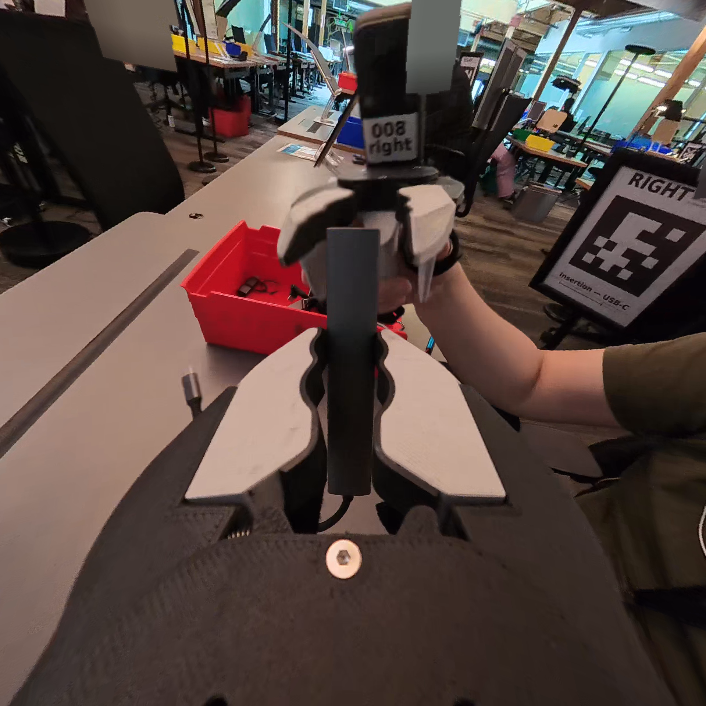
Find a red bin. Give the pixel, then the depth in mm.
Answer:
[236, 305], 363 mm

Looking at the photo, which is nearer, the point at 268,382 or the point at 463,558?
the point at 463,558

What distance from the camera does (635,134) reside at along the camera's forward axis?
13.289 feet

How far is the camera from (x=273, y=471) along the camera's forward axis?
0.07 meters

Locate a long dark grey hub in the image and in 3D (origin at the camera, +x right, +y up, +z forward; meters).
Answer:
(351, 401), at (-0.001, -0.021, 0.130)

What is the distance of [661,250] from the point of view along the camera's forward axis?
0.56 meters

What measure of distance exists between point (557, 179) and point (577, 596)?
6058mm

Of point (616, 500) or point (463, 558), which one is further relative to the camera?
point (616, 500)

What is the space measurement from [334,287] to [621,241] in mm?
763

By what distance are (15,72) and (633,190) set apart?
1169 mm

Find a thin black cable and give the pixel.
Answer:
[342,513]

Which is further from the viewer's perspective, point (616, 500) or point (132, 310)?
point (132, 310)

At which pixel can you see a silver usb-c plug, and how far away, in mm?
(191, 388), 344 mm

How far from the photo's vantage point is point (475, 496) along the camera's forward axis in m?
0.06

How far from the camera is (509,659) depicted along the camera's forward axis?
40mm

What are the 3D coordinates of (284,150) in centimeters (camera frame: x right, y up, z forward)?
(-31.4, 92.4, 134.9)

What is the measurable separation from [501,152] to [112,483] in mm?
4883

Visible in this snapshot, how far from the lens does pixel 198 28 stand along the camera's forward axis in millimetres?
2237

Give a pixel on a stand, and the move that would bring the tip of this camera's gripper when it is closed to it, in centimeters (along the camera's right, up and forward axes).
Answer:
[626, 260], offset (56.4, 18.2, 46.6)

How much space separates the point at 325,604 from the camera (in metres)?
0.04

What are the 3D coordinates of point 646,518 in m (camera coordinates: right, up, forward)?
(0.326, -0.183, 0.329)

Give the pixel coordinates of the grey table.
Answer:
(70, 313)

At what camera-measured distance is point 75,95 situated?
2.169ft
